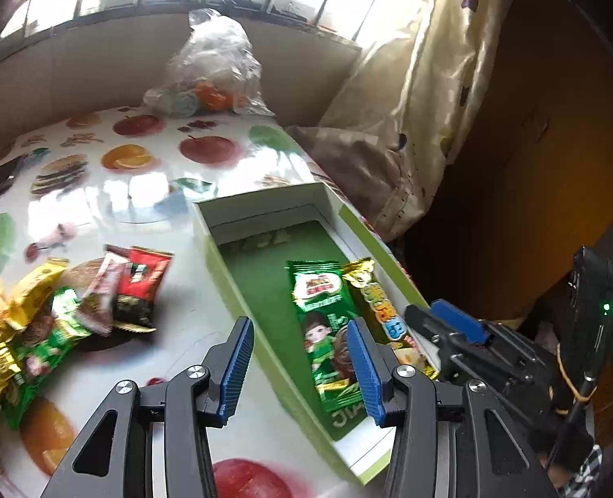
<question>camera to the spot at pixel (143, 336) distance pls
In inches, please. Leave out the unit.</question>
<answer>5.7</answer>
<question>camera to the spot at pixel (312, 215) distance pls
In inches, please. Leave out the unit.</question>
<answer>11.2</answer>
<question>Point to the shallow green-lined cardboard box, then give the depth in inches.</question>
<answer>(259, 288), 8.0 inches</answer>
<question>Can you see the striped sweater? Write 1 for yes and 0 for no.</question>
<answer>0</answer>
